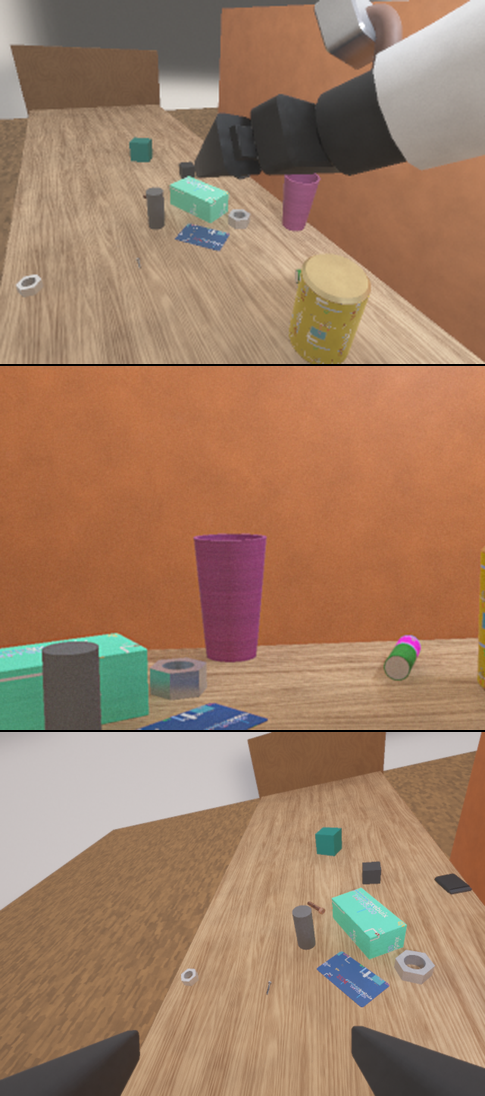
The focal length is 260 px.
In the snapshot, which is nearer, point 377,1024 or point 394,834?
point 377,1024

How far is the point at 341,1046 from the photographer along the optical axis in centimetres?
30.9

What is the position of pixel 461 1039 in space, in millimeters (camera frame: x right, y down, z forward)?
(239, 138, 283)

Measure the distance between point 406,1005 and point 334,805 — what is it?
774mm

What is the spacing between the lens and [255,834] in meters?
0.888

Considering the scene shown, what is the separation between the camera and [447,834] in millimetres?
2241

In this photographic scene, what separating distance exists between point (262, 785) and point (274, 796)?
3.06 inches

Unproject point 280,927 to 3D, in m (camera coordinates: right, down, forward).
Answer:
(0.072, 0.027, 0.495)

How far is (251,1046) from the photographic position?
1.105 feet

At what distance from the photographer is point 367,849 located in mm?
628

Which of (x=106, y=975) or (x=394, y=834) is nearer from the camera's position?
(x=394, y=834)

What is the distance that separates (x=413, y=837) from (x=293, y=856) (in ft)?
0.928

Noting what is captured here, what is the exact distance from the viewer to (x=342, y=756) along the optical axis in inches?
41.71

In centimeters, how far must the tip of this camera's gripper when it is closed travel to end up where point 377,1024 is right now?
28.1

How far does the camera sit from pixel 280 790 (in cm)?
119.3

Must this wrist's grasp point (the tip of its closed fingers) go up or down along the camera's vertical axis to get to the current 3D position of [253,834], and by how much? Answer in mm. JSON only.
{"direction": "up", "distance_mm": 325}

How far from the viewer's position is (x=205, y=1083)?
31.6 centimetres

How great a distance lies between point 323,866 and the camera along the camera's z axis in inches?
24.39

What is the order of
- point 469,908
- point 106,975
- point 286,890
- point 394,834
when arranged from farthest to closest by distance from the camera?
point 106,975 → point 394,834 → point 286,890 → point 469,908

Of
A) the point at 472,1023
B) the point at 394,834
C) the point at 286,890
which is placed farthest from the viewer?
the point at 394,834

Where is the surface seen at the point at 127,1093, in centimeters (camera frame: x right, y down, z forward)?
(-14.7, 23.0, 33.2)

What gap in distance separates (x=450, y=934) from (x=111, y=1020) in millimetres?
1804

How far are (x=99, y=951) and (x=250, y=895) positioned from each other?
2.114 m

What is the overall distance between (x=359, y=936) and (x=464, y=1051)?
172 mm

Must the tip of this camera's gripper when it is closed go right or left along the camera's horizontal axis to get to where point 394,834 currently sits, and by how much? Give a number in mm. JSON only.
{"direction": "right", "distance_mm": 381}

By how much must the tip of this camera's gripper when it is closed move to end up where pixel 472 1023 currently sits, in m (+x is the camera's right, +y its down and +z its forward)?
(0.258, 0.072, 0.187)
